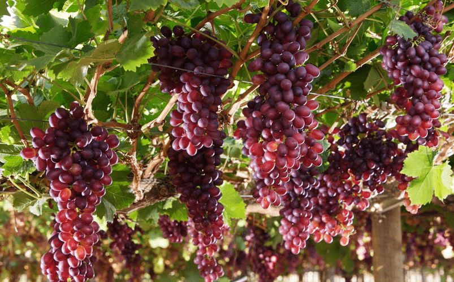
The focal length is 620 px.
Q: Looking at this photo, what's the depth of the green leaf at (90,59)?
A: Roughly 959 millimetres from the viewpoint.
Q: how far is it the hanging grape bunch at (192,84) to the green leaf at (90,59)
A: 167 millimetres or so.
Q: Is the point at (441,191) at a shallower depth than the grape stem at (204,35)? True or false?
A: False.
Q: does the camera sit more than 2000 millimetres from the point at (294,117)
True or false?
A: False.
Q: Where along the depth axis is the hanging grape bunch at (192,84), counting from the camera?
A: Looks like 1004 millimetres.
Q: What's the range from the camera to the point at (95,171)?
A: Estimated at 1022 millimetres.
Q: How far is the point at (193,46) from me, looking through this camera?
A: I'd estimate 1023 millimetres.
